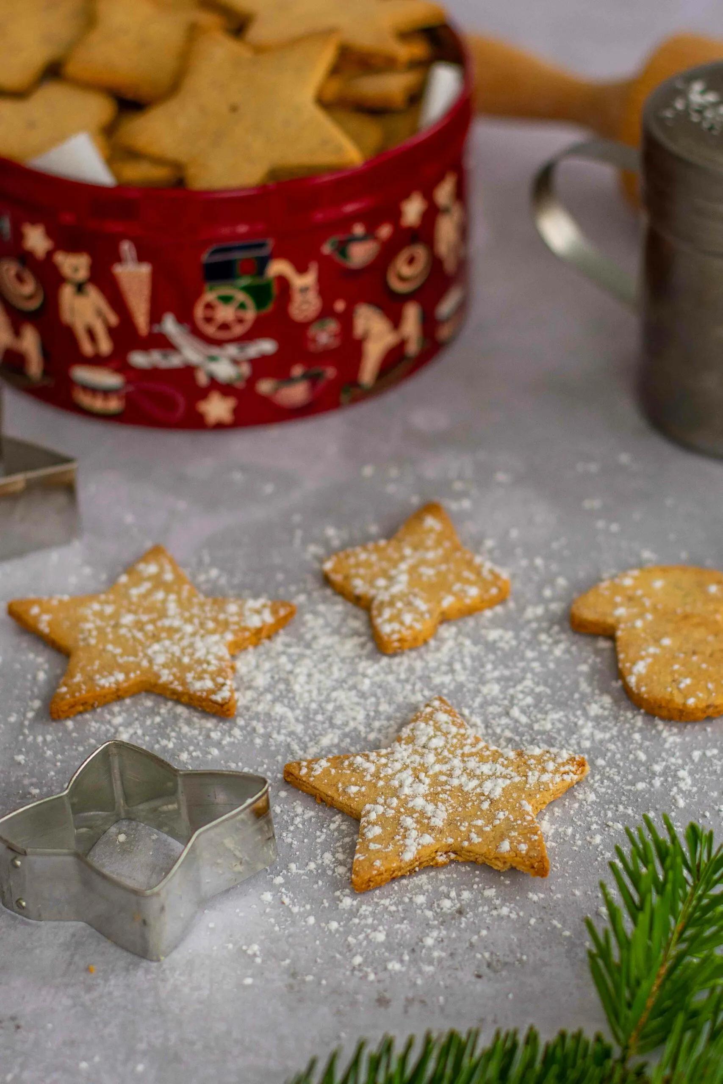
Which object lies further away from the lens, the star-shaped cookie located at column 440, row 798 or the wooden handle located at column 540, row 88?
The wooden handle
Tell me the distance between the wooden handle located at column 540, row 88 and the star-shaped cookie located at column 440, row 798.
307 millimetres
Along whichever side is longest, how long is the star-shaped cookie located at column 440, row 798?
73 millimetres
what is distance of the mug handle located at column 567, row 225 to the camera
629 millimetres
